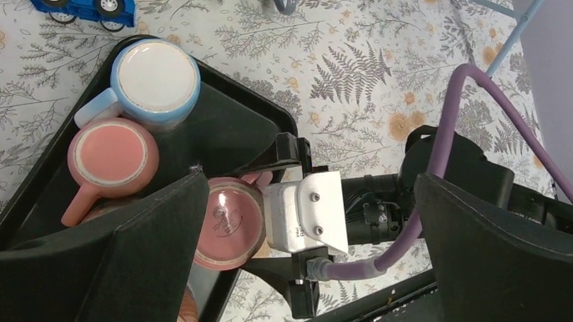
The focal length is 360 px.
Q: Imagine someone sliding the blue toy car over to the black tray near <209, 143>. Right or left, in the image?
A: right
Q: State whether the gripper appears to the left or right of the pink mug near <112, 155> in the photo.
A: right
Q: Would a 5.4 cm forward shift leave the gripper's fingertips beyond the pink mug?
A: no
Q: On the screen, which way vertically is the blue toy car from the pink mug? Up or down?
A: up
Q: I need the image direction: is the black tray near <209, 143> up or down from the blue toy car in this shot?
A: down
